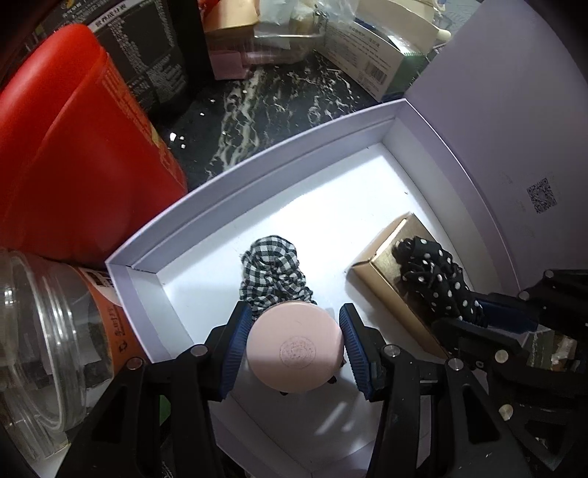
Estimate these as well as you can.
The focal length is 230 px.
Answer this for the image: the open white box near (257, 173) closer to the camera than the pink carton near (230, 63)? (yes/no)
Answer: Yes.
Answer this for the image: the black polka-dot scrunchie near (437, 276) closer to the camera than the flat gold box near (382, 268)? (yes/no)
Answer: Yes.
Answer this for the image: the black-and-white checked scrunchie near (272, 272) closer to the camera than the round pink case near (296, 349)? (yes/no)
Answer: No.
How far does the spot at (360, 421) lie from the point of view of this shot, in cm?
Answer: 13.2 cm.
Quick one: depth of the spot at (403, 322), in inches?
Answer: 5.5 in.
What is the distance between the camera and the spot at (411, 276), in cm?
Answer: 10.3 cm.
